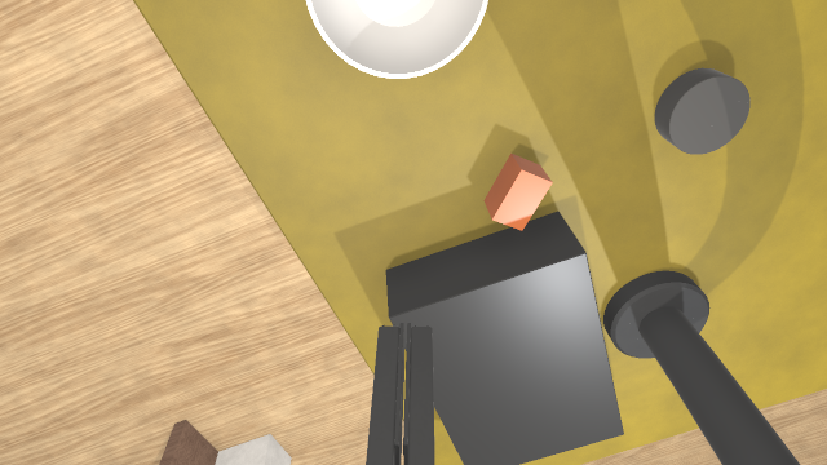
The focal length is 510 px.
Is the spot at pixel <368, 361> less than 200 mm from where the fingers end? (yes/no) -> No.
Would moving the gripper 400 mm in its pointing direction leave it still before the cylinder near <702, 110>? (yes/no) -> No.
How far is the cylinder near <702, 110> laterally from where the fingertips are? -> Something like 198 mm to the right.
